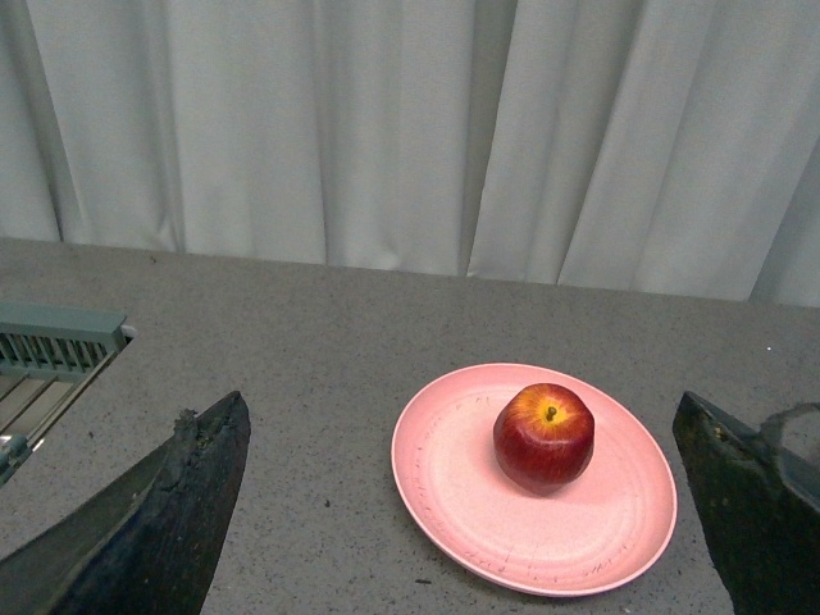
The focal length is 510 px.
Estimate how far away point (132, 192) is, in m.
0.708
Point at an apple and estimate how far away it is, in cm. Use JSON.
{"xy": [545, 428], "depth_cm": 38.3}
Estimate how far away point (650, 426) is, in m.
0.495
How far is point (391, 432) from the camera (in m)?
0.471
